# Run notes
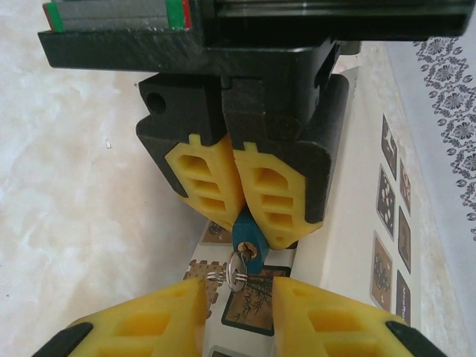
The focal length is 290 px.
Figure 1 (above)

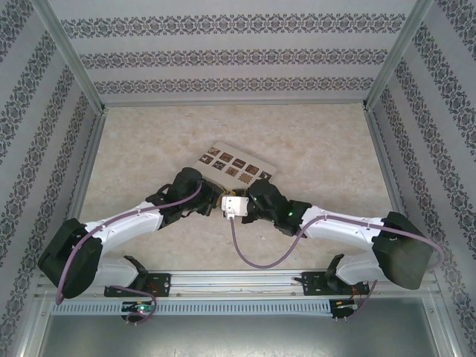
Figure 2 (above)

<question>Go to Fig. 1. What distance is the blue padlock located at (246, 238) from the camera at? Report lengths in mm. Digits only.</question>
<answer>112</answer>
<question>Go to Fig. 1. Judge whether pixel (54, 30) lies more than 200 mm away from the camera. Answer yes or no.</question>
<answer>no</answer>
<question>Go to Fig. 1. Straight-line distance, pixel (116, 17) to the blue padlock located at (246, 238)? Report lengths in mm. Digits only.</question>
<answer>81</answer>
